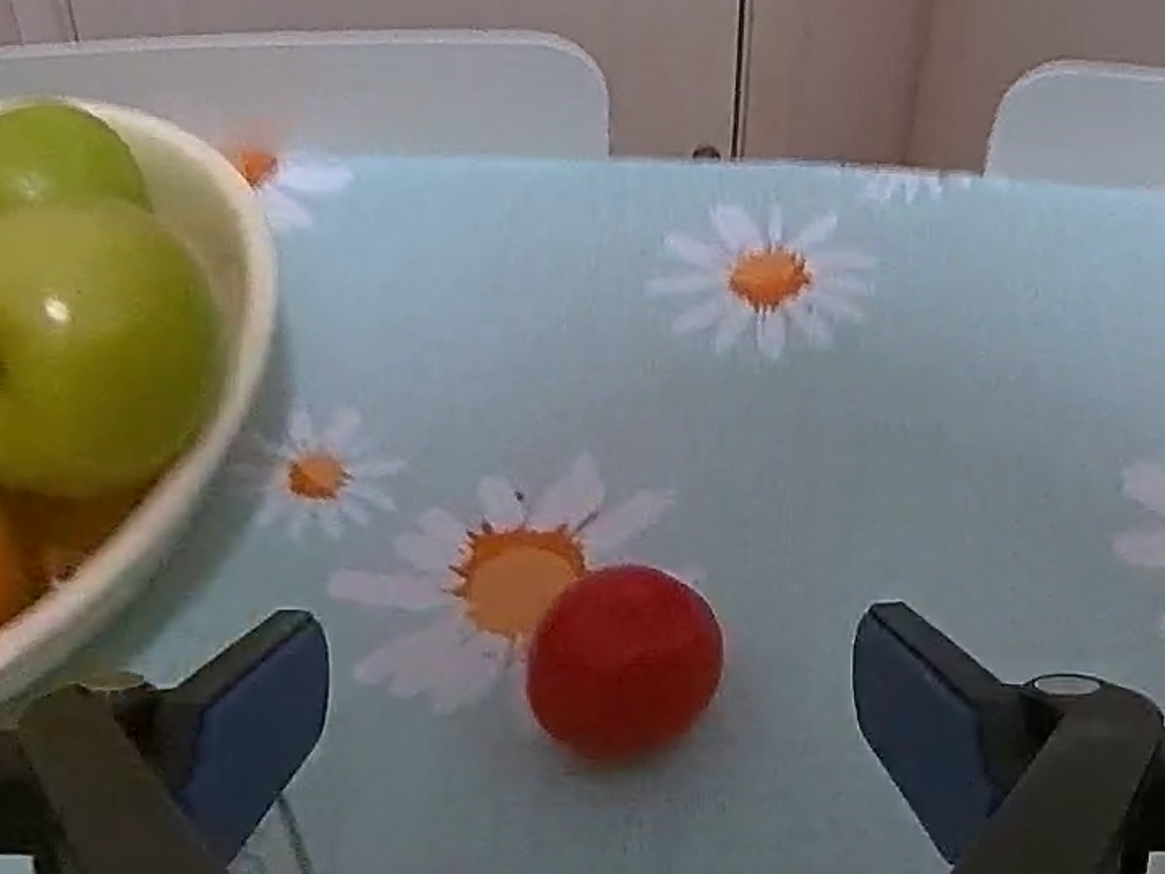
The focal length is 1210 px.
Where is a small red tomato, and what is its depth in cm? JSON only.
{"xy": [624, 651], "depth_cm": 18.8}
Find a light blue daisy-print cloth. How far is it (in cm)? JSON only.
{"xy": [1110, 432], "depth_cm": 25.1}
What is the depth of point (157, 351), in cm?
18.9
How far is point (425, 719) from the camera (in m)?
0.205
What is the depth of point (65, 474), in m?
0.185
